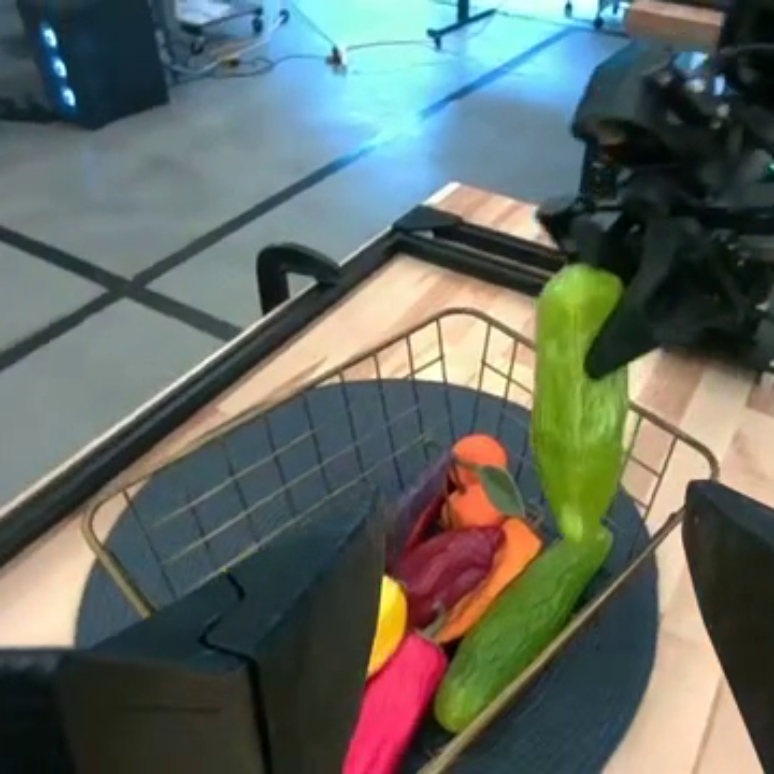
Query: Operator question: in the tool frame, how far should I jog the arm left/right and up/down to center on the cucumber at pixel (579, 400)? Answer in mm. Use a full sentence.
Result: The in-plane displacement from the gripper axis to the cucumber at pixel (579, 400) amounts to 42 mm right and 61 mm down.
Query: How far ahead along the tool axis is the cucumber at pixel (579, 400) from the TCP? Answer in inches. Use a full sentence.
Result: The remaining forward travel before the fingers are even with the cucumber at pixel (579, 400) is 8.5 in.
